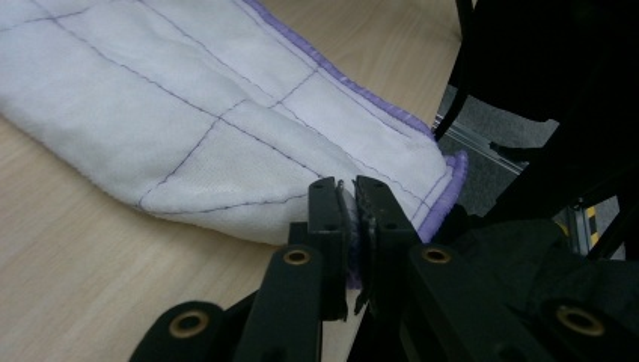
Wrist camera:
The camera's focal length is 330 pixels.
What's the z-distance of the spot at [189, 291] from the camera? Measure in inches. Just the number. 4.3
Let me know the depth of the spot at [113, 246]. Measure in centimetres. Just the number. 10.9
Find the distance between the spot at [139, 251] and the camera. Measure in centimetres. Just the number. 11.0
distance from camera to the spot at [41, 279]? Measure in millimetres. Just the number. 98
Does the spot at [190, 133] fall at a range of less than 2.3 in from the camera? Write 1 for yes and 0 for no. 0
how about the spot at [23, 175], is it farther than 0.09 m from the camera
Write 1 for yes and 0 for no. 1
